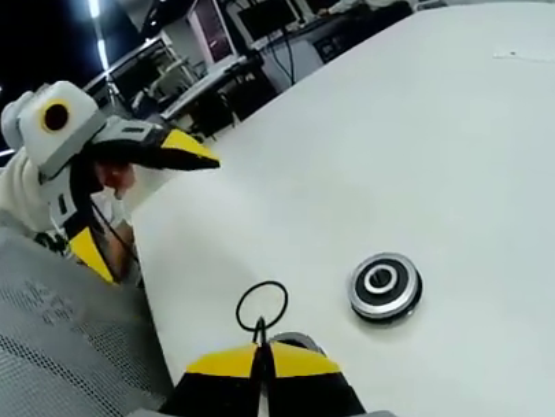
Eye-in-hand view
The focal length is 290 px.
the spot at pixel <195, 250> or the spot at pixel <237, 323> in front	the spot at pixel <237, 323>
the spot at pixel <67, 120> or the spot at pixel <457, 296> in front	the spot at pixel <457, 296>
the spot at pixel <167, 52> or the spot at pixel <36, 353> in front	the spot at pixel <36, 353>
the spot at pixel <36, 353> to the spot at pixel <81, 222> straight line	0.116 m
viewer distance to the spot at pixel <81, 222>	0.178 m
Euclidean the spot at pixel <237, 323>–the spot at pixel <167, 52>	5.360 m
the spot at pixel <195, 250>–the spot at pixel <67, 120> distance	0.192 m
